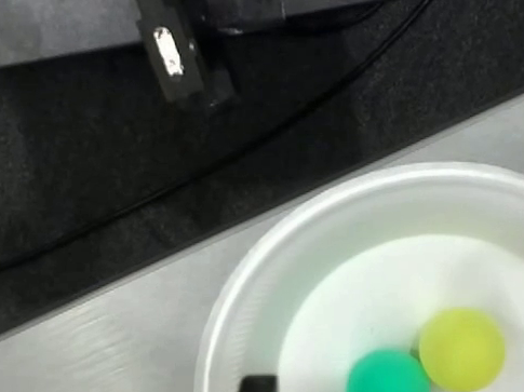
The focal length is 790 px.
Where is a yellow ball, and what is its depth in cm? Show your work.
Location: (458, 339)
Opposite edges: (418, 350), (505, 350)
Size in the image = 505 − 418 = 87 px
Physical size ≈ 3.9 cm
Distance from the camera = focal length × physical size / size in the image = 790 × 3.9 / 87 = 35.4 cm
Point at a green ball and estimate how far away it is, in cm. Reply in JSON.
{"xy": [387, 382], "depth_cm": 36.3}
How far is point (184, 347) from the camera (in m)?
0.387
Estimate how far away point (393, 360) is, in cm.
36.7
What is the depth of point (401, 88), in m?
1.081
